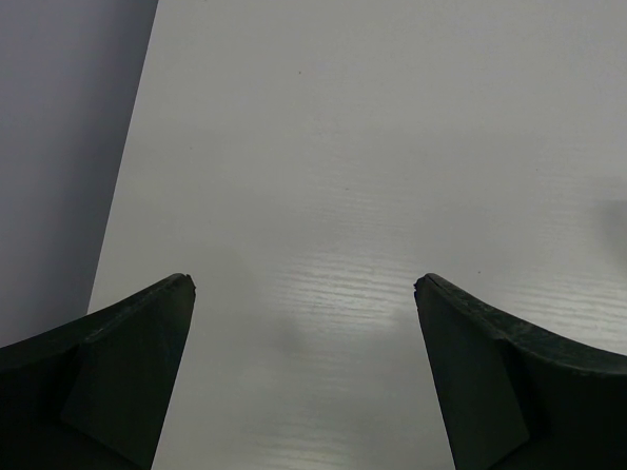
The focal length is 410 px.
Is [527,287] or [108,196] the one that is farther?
[108,196]

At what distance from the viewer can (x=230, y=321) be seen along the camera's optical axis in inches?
9.64

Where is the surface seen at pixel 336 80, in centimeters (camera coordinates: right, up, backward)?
(1.5, 10.3, -27.4)

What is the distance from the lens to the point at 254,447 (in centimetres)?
22.6

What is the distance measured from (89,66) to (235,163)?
128 mm

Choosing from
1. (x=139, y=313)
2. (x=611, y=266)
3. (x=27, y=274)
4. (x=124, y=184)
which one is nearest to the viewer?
(x=139, y=313)

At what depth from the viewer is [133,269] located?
0.860 feet

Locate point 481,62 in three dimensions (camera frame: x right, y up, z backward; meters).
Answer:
(0.107, 0.110, -0.261)

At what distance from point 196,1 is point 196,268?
20.1 cm

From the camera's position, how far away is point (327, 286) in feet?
0.794

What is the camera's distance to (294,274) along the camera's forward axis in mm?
247

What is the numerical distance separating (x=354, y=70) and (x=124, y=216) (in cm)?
18.0

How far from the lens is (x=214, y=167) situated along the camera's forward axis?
271 millimetres

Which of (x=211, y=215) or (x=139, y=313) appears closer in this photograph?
(x=139, y=313)

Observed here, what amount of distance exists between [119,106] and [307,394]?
0.792ft

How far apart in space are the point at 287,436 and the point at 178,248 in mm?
130

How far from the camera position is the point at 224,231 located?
25.9cm

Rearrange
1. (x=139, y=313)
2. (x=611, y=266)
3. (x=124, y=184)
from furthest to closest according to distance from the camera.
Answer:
(x=124, y=184)
(x=611, y=266)
(x=139, y=313)

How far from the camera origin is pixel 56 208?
265mm

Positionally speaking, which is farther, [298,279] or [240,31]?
[240,31]

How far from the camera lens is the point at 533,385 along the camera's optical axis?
0.069 meters

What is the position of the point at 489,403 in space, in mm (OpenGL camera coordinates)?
(38, -36, -88)

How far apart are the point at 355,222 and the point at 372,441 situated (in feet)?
0.398
